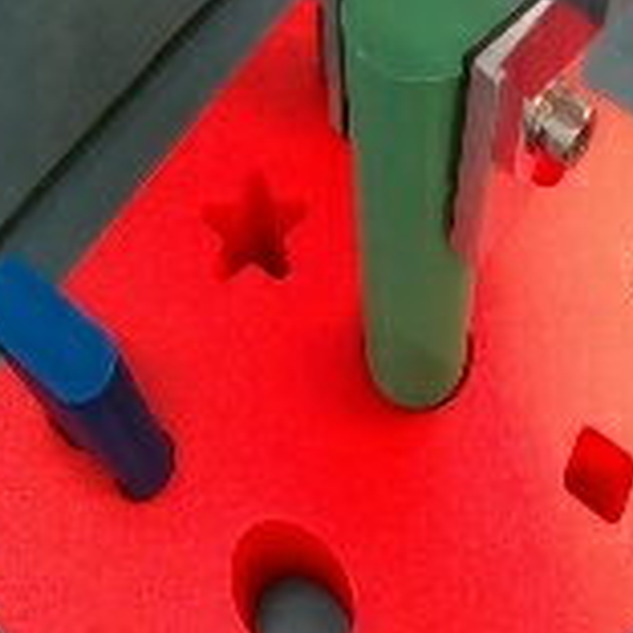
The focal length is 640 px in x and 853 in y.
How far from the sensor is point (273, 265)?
25.4cm

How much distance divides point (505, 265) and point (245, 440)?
9.7 cm

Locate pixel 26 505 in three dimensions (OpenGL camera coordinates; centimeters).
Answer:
(-8.3, -4.1, -19.2)

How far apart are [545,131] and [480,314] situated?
0.100 meters

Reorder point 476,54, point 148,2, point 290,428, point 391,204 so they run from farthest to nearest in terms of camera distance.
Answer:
point 148,2 → point 290,428 → point 391,204 → point 476,54

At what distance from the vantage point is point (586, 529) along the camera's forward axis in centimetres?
17.8

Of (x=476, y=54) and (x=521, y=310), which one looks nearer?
(x=476, y=54)

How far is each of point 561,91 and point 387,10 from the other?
0.037m

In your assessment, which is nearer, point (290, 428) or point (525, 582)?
point (525, 582)

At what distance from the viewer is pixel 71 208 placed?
29.6 cm

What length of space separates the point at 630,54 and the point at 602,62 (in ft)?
0.056

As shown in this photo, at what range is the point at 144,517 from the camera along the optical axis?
189 millimetres

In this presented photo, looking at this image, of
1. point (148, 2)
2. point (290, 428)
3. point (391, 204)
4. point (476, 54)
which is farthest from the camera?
point (148, 2)

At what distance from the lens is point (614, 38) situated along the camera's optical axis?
322 millimetres

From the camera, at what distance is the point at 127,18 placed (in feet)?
1.029

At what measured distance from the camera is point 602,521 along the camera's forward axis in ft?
0.588

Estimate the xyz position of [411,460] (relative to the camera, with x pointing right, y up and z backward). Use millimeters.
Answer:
(29, -32, -190)

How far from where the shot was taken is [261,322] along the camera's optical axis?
0.692ft

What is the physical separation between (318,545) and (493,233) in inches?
3.65

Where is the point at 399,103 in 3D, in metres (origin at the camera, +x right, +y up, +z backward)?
(0.016, 0.031, -0.120)

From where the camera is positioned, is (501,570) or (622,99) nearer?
(501,570)

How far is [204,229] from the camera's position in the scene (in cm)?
22.6

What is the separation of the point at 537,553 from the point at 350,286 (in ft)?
0.283
